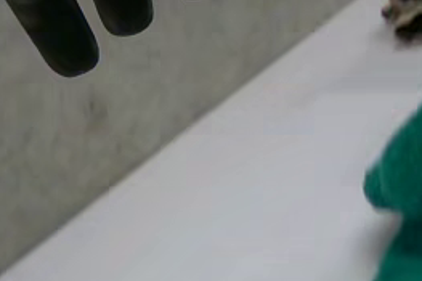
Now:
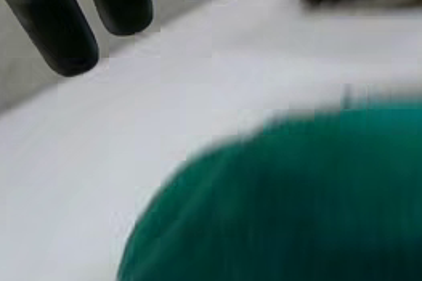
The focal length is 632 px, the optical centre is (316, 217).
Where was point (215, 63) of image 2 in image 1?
[321, 106]
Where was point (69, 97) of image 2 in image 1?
[183, 153]
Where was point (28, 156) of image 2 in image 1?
[163, 213]
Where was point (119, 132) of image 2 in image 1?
[245, 183]
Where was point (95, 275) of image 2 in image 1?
out of view
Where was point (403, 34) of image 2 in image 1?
out of view
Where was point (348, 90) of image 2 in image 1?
out of view
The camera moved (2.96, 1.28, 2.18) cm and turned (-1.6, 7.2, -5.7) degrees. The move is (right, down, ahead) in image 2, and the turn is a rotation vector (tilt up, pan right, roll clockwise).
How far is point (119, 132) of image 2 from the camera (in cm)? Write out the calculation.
Match in image 1: (245, 183)
Lens distortion: small
With the camera's turn undone = (245, 183) rotated by (1.6, -7.2, 5.7) degrees = (168, 153)
Disparity in x = 168 - 119 = 49 px
Pixels from centre = 168 - 316 = -148 px
Depth = (focal length * move right - pixels from centre * move ahead) / disparity = (632 * 2.96 - (-148) * 2.18) / 49 = (1870.72 - (-322.64)) / 49 = 2193.36 / 49 = 44.8 cm
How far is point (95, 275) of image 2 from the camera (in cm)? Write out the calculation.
Match in image 1: out of view, so can't triangulate
Depth by eye ~ 29.1 cm
